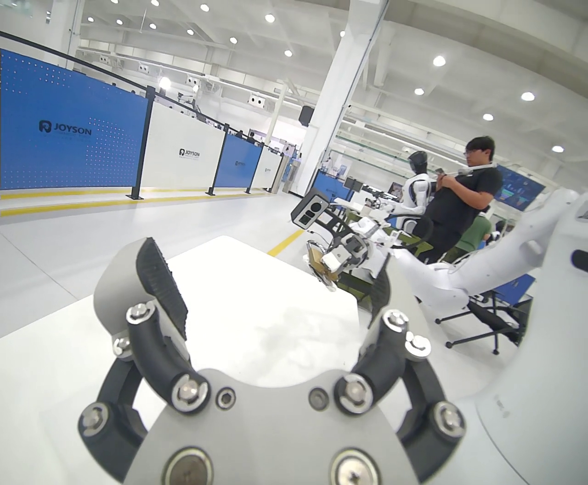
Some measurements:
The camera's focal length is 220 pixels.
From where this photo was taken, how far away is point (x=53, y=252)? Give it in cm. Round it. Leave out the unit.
128

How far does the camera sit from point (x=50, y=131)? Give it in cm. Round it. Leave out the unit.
147

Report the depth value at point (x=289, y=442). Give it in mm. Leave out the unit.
48

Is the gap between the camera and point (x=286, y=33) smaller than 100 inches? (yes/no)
no

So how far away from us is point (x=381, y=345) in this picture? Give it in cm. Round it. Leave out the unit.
8

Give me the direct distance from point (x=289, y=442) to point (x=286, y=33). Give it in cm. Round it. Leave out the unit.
641

